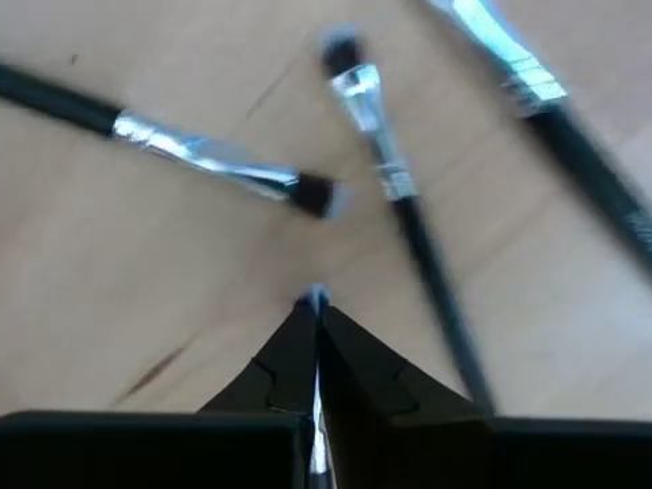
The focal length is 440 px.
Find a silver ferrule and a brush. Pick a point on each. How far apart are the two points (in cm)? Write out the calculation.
Silver ferrule: pixel (208, 155), depth ~ 10.5 cm
Brush: pixel (304, 189), depth ~ 10.4 cm
Difference in the image plane ~ 2.4 cm
Depth difference = 10.5 - 10.4 = 0.1 cm
Total distance = sqrt(difference in the image plane**2 + depth difference**2) = sqrt(2.4**2 + 0.1**2) = 2.4 cm
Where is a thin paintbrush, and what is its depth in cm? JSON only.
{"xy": [537, 94], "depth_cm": 9.7}
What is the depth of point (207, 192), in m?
0.109
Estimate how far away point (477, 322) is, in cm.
11.6
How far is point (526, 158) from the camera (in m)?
0.103
